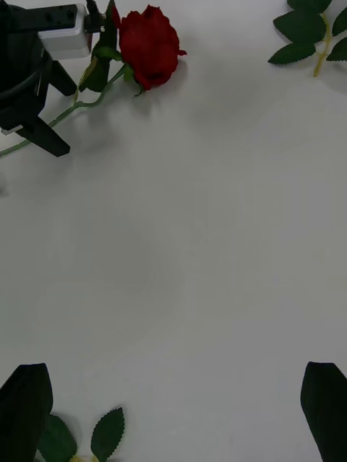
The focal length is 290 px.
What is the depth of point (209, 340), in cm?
26.0
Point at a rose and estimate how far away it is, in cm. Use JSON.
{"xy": [148, 43], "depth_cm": 28.9}
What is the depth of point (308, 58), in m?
0.295
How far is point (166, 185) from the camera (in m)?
0.310
